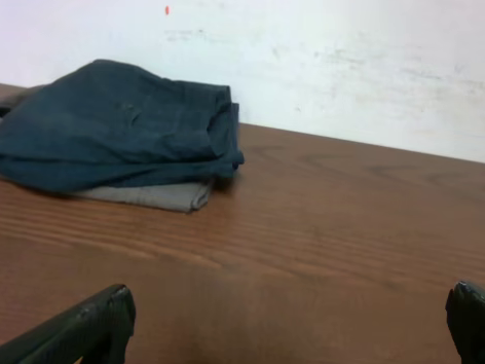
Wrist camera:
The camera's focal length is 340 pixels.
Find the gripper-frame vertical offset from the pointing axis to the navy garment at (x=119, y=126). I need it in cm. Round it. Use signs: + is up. -5
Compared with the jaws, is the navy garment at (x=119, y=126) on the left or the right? left
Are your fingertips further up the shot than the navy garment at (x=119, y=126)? no
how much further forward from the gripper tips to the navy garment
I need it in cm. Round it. 34
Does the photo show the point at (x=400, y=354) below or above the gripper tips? below
